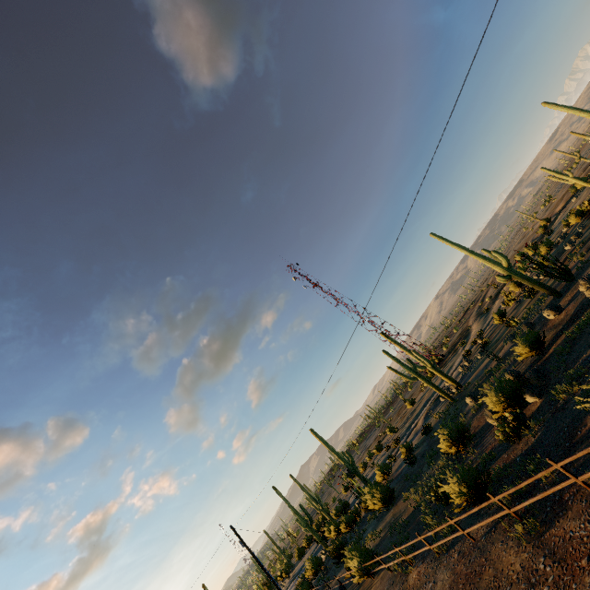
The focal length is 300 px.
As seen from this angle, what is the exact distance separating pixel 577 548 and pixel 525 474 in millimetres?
4461

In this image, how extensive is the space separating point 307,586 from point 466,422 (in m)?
21.6

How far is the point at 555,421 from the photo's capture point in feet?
36.4

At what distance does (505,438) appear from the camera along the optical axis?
12867mm

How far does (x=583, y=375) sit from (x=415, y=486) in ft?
50.8

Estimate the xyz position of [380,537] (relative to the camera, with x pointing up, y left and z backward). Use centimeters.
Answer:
(-1736, -609, -2108)

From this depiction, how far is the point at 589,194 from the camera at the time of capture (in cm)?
4894

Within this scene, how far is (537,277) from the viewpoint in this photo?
36.2m

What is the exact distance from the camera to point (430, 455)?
2297cm

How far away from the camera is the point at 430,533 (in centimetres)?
1166

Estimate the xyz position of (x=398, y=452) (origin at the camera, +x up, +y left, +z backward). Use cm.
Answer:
(-2075, -1369, -3894)

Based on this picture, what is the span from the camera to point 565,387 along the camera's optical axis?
466 inches

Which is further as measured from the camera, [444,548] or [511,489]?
[444,548]

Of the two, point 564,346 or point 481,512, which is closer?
point 481,512

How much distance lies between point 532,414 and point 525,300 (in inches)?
1027

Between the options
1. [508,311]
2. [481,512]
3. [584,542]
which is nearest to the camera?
[584,542]

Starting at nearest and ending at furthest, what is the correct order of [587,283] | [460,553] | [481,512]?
[460,553]
[481,512]
[587,283]

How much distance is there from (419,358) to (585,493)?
2612cm

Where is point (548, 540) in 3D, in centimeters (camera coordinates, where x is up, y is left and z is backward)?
(-617, -636, -741)

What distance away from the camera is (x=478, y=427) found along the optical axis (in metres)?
18.7

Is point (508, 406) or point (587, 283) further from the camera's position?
point (587, 283)

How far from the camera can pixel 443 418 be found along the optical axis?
28859mm

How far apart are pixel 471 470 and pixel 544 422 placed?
136 inches
